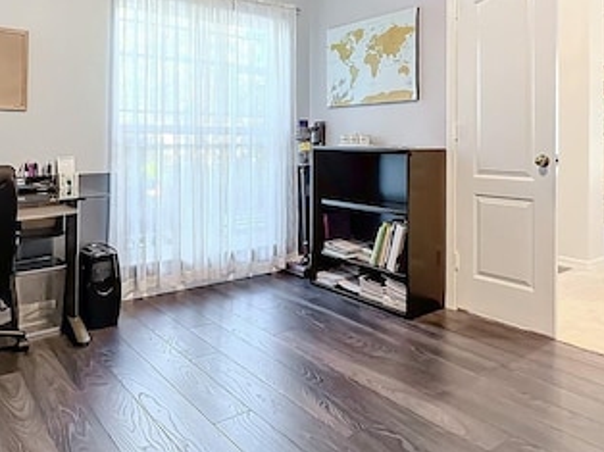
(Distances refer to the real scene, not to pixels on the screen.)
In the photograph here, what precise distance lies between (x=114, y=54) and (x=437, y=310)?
2633mm

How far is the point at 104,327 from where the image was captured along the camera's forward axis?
315 cm

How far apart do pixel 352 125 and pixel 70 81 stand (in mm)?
1992

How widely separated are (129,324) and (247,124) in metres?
1.60

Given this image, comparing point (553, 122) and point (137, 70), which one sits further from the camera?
point (137, 70)

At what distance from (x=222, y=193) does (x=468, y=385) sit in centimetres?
218

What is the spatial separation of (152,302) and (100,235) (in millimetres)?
551

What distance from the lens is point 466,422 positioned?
6.86 ft

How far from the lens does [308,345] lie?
285cm

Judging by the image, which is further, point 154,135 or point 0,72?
point 154,135

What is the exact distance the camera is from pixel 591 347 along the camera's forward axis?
110 inches

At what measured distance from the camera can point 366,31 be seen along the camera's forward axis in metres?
3.73

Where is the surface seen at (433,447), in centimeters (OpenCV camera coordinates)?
(45, 73, 193)

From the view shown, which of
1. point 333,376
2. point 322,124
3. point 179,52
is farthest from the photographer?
point 322,124

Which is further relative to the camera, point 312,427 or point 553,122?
point 553,122

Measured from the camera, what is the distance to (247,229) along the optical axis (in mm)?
4070

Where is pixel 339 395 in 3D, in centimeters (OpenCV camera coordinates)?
(16, 68, 232)

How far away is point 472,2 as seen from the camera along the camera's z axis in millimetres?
3055

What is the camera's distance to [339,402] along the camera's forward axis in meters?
2.25

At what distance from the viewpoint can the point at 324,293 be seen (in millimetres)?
3769

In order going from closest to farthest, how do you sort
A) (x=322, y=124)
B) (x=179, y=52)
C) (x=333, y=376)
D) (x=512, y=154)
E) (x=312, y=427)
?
(x=312, y=427)
(x=333, y=376)
(x=512, y=154)
(x=179, y=52)
(x=322, y=124)

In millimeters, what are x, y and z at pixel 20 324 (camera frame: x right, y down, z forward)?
(-1509, 497, 3016)

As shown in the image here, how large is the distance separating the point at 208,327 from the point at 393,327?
104 centimetres
